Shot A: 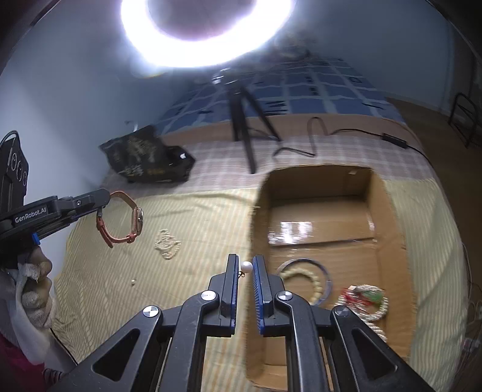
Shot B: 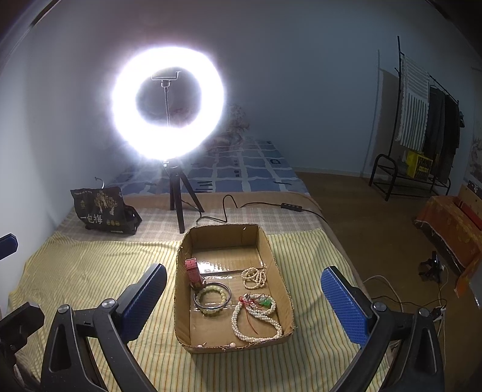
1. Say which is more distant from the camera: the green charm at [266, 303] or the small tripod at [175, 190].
small tripod
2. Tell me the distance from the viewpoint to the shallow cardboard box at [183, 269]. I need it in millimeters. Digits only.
324
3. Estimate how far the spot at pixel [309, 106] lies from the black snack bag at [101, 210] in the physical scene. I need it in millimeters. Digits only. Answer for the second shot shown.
1766
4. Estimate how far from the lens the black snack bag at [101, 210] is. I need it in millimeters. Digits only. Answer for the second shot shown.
436
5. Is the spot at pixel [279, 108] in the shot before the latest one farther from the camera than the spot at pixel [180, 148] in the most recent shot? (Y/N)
Y
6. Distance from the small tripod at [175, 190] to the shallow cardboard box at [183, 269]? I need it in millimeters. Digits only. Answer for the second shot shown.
232
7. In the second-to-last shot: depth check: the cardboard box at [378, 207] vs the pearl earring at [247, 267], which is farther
cardboard box
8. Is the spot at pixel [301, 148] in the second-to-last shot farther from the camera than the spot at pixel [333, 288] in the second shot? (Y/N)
Y
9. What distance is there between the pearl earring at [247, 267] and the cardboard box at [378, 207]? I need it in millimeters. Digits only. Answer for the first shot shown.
207
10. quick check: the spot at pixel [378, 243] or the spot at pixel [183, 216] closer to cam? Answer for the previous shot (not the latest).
spot at pixel [378, 243]
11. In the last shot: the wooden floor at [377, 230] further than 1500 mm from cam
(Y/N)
N
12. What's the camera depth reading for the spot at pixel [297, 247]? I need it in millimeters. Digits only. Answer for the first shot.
237
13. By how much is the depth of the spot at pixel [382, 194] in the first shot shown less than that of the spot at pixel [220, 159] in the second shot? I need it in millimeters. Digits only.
894
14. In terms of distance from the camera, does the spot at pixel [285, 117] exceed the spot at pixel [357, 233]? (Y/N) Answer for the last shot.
Y
